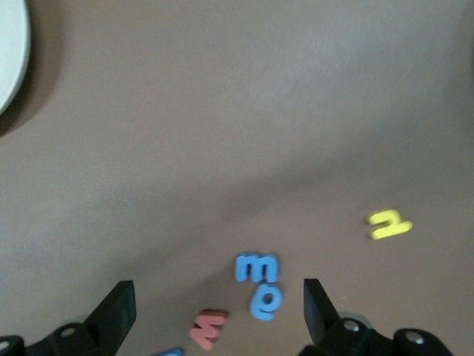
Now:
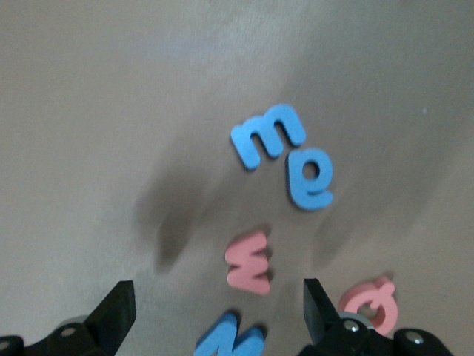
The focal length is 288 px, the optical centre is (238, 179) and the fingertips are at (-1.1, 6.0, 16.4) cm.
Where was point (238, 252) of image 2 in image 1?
[204, 319]
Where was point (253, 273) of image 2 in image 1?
[206, 335]
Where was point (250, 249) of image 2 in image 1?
[212, 322]
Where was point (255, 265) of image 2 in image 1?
[209, 331]
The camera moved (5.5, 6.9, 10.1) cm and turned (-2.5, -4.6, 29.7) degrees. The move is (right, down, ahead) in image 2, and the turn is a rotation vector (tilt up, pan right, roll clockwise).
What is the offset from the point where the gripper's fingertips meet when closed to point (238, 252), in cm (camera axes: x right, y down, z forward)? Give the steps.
Match in image 1: (204, 319)
Lens distortion: small
With the camera's turn undone = (204, 319) rotated by (2.5, 4.6, -29.7) degrees = (296, 297)
Parallax in x = 296 - 238 = 58 px
Pixels from centre = 296 - 238 = 58 px
Depth = (focal length * move right - pixels from centre * move ahead) / parallax = (288 * 5.5 - 58 * 10.1) / 58 = (1584 - 585.8) / 58 = 998.2 / 58 = 17.2 cm
Right of the camera = (x - centre x) * depth / focal length = (238 - 238) * 17.2 / 288 = 0.0 cm
Down from the camera = (y - centre y) * depth / focal length = (252 - 179) * 17.2 / 288 = 4.4 cm
Offset = (right, down, depth) - fingertips = (0.0, 4.4, 17.2) - (-1.1, 6.0, 16.4) = (1.1, -1.6, 0.8) cm
Between the fingers? maybe
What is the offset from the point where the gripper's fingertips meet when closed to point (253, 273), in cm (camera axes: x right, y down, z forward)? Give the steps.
Match in image 1: (206, 335)
Lens distortion: small
With the camera's turn undone = (206, 335) rotated by (2.5, 4.6, -29.7) degrees = (305, 310)
Parallax in x = 305 - 253 = 52 px
Pixels from centre = 305 - 238 = 67 px
Depth = (focal length * move right - pixels from centre * move ahead) / parallax = (288 * 5.5 - 67 * 10.1) / 52 = (1584 - 676.7) / 52 = 907.3 / 52 = 17.4 cm
Right of the camera = (x - centre x) * depth / focal length = (253 - 238) * 17.4 / 288 = 0.9 cm
Down from the camera = (y - centre y) * depth / focal length = (273 - 179) * 17.4 / 288 = 5.7 cm
Offset = (right, down, depth) - fingertips = (0.9, 5.7, 17.4) - (-1.1, 6.0, 16.4) = (2.0, -0.3, 1.0) cm
Between the fingers? maybe
